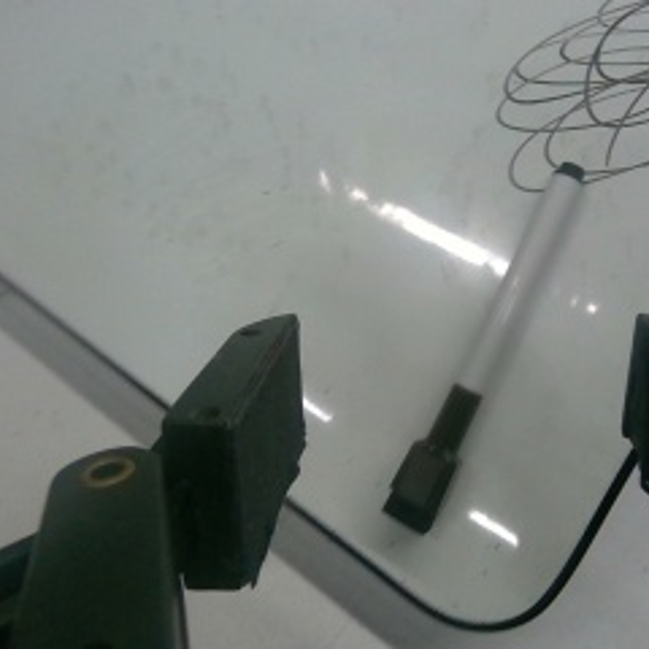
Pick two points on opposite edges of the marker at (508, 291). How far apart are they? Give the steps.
Actual size ≈ 12.2 cm
Endpoints: (403, 522), (567, 162)
Size in pixels = √((567 - 403)² + (522 - 162)²) = 396 px
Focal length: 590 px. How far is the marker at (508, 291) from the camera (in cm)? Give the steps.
Distance from the camera = focal length · actual size / size in pixels = 590 · 12.2 / 396 = 18.2 cm
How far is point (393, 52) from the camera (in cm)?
21.0
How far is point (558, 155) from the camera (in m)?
0.19
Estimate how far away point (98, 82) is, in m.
0.25
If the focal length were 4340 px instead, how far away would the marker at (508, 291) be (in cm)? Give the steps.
Distance from the camera = focal length · actual size / size in pixels = 4340 · 12.2 / 396 = 133.7 cm
